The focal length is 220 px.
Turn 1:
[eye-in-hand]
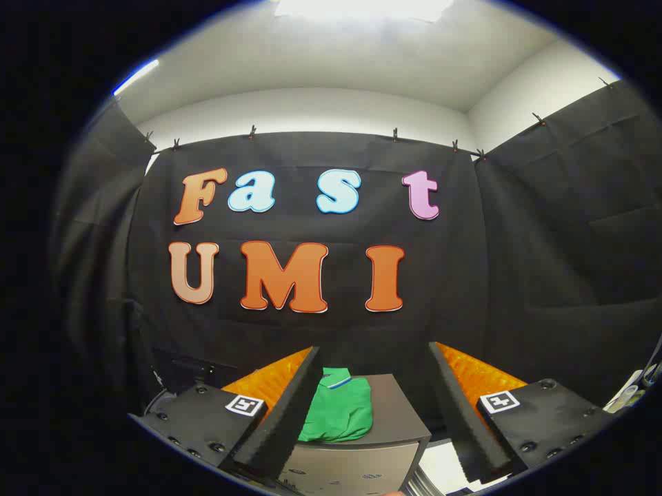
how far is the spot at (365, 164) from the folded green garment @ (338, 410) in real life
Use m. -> Straight line: 1.131m.
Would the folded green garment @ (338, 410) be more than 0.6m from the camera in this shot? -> no
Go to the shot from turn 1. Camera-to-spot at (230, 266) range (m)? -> Maybe 0.929m.
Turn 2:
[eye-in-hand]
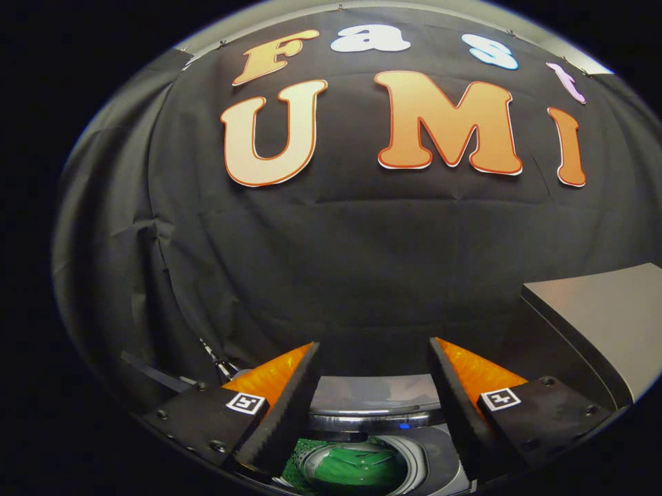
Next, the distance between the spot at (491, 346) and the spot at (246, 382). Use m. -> That's roughly 0.833m.
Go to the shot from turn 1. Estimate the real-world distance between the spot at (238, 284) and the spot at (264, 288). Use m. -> I get 0.124m.
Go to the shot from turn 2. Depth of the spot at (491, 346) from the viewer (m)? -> 0.560m from the camera.
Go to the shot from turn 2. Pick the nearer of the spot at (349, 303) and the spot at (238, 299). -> The spot at (349, 303) is nearer.
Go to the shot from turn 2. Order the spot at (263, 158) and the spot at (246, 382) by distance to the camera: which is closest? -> Going with the spot at (246, 382).
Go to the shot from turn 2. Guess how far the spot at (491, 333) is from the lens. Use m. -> Looks like 0.544m.
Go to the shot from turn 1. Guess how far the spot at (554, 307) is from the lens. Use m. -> I'd say 0.499m.
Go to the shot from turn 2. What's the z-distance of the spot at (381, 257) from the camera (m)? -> The depth is 0.543m.
